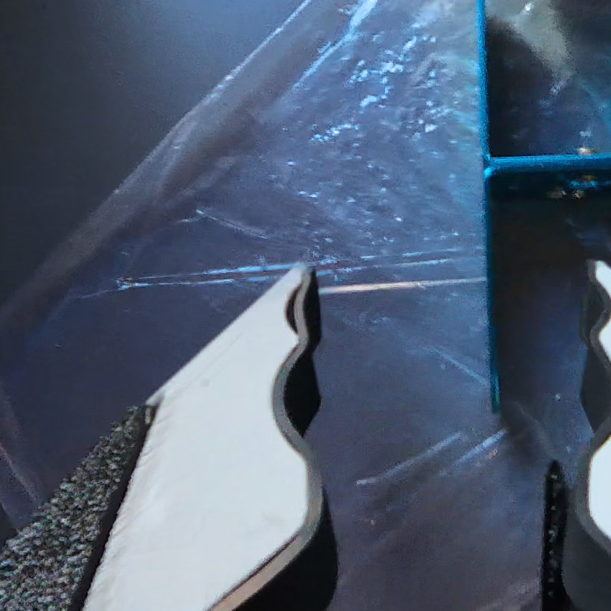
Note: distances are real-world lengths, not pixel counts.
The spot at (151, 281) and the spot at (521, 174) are 5 inches apart.
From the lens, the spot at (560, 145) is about 6 inches away.
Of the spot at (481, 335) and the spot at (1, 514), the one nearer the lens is the spot at (481, 335).
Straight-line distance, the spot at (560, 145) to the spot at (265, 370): 5 inches.
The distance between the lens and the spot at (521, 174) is 6 inches.
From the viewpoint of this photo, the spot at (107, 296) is 8 inches away.
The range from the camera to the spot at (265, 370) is 4 inches.
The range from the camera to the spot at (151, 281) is 8 inches.
